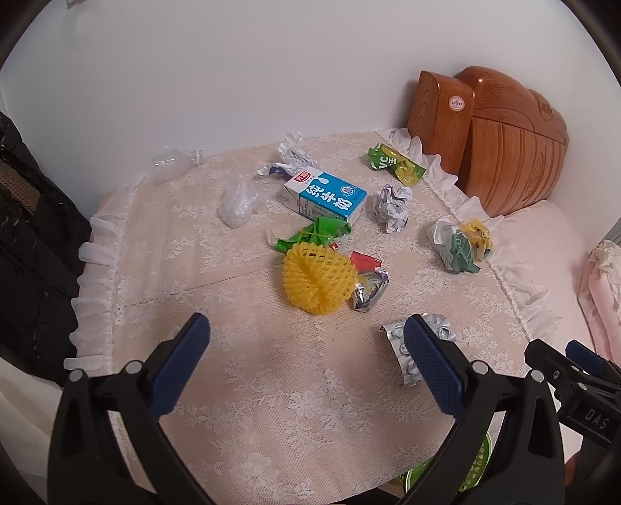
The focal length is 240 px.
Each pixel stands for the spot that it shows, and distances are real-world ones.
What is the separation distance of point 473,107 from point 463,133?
0.081 m

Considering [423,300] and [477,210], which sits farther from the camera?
[477,210]

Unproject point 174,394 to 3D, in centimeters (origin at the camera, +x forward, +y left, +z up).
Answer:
(6.8, 4.9, -5.3)

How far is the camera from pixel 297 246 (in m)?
0.251

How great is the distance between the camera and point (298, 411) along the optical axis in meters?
0.206

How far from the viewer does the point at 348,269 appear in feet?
0.784

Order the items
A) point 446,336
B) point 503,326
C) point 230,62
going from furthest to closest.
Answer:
point 230,62, point 503,326, point 446,336

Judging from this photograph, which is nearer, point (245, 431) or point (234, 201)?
point (245, 431)

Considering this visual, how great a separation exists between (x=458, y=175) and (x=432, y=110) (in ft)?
0.719

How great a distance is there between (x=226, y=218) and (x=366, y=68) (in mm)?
417

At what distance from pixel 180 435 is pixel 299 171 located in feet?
1.350

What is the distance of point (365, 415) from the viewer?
0.201 metres

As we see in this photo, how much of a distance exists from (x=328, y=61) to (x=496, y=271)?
482 millimetres

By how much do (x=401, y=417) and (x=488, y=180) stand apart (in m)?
0.685

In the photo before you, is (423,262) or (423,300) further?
(423,262)

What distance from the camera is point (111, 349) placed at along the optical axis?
223 mm

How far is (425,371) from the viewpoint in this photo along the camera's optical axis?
84mm

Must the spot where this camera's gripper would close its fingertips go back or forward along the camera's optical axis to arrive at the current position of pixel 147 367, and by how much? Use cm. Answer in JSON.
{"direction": "back", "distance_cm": 6.7}

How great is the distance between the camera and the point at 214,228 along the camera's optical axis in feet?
1.115

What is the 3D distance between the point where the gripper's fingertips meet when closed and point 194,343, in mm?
63

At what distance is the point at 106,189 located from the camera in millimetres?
387

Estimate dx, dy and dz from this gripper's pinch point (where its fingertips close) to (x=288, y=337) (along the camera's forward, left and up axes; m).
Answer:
(0.122, 0.019, -0.058)

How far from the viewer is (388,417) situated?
0.647ft

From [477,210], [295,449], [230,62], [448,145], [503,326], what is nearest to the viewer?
[295,449]

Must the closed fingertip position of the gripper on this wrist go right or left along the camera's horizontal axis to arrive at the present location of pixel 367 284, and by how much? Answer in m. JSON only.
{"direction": "right", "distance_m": 0.068}

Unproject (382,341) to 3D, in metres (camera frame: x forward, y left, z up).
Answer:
(0.249, -0.086, -0.099)

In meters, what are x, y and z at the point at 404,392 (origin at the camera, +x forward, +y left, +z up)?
(0.212, -0.107, -0.151)
